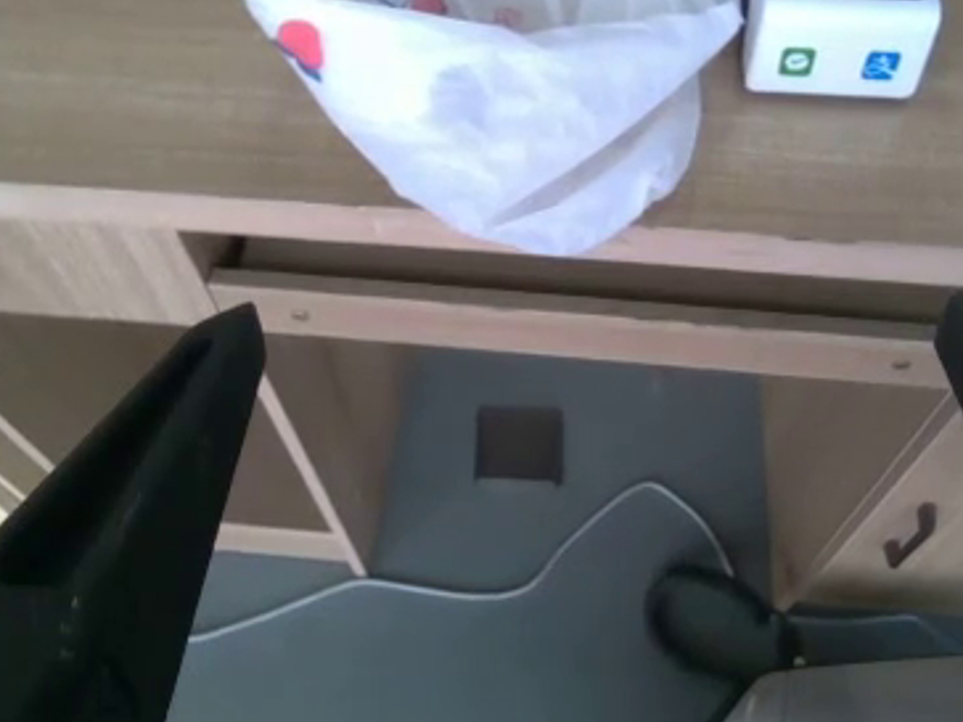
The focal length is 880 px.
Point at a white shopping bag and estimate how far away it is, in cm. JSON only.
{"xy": [506, 59], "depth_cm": 39.3}
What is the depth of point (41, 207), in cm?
47.8
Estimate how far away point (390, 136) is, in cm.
40.3
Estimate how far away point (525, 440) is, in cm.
119.2
